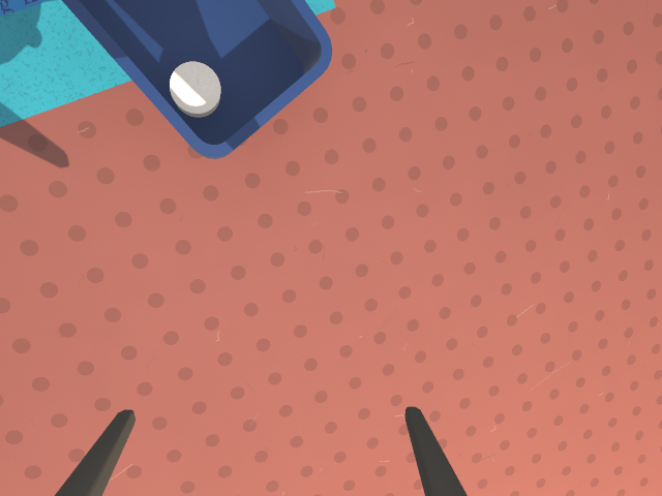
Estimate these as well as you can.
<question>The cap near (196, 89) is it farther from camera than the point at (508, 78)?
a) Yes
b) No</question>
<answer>b</answer>
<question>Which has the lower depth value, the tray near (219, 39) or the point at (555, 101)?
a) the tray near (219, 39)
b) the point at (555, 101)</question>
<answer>a</answer>
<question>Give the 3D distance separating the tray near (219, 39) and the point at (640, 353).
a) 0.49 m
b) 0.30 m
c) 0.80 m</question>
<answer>b</answer>
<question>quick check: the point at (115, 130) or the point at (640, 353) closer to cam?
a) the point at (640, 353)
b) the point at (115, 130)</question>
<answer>b</answer>
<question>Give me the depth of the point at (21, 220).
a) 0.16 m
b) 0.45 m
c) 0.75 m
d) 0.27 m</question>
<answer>a</answer>
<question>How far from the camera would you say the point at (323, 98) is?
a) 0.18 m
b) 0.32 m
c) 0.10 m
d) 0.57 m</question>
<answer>a</answer>
